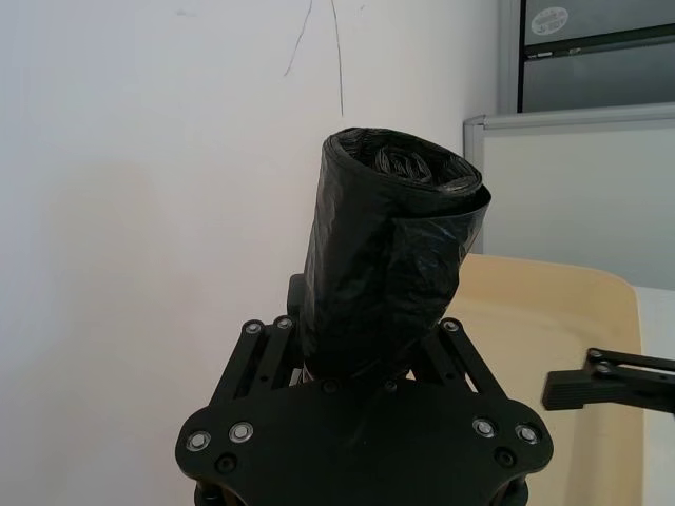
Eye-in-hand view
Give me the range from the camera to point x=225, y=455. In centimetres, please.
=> About 10.5 centimetres.
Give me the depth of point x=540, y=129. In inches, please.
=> About 23.9 inches.
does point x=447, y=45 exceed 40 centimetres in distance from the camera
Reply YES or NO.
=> YES.
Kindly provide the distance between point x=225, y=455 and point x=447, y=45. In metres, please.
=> About 0.616 metres.
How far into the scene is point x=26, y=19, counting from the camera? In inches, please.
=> About 6.7 inches.
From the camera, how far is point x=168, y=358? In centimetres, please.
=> About 24.5 centimetres.
